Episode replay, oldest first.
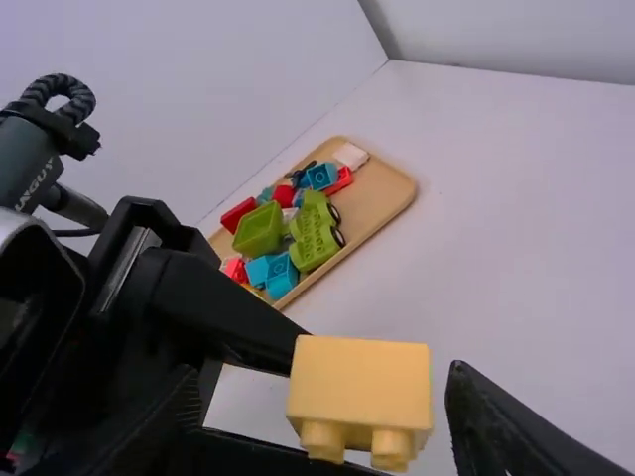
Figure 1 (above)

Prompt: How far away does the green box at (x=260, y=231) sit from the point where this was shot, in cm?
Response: Roughly 49.9 centimetres from the viewpoint.

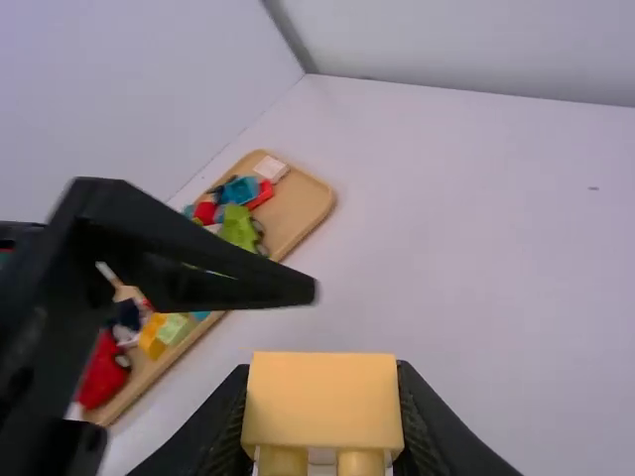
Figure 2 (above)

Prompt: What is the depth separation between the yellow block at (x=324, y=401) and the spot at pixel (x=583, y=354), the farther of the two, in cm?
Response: By about 14.5 centimetres.

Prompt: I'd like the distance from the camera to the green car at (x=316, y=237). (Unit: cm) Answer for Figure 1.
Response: I'd say 44.9 centimetres.

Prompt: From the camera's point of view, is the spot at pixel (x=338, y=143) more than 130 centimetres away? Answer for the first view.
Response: No.

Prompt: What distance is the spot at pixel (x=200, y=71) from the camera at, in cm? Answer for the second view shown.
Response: The spot at pixel (x=200, y=71) sits about 67.0 centimetres away.

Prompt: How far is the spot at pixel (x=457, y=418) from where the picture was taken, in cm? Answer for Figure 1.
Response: It's 8.6 centimetres away.

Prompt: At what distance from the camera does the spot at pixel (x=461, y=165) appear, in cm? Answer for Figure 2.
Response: Around 38.3 centimetres.

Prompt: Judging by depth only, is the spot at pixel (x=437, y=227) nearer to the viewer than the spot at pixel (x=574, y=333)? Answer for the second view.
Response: No.

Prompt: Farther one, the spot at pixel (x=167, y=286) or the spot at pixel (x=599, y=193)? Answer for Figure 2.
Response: Looks like the spot at pixel (x=599, y=193).

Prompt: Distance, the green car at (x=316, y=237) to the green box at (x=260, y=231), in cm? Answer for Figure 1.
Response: 8.8 centimetres or so.

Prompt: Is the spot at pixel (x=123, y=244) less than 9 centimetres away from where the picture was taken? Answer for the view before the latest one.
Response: No.

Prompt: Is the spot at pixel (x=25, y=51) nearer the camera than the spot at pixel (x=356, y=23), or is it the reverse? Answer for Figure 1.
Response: The spot at pixel (x=25, y=51) is closer.

